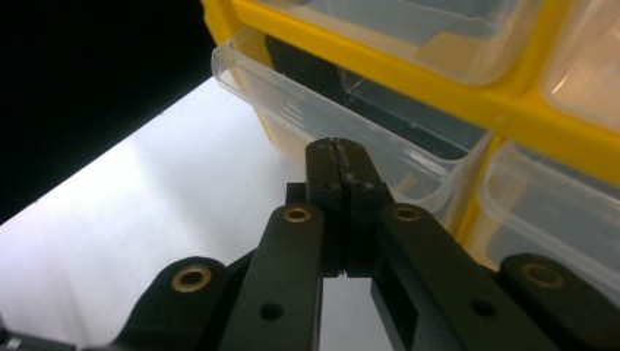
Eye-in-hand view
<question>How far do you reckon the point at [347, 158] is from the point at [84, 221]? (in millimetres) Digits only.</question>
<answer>240</answer>
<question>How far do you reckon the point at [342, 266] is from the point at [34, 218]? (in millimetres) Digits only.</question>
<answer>284</answer>
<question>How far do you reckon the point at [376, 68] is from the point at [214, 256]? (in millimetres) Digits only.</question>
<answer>160</answer>
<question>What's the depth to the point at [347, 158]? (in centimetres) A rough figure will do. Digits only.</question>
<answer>10</answer>
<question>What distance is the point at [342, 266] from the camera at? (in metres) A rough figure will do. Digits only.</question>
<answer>0.09</answer>
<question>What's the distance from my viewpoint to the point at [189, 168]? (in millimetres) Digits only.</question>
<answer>255</answer>
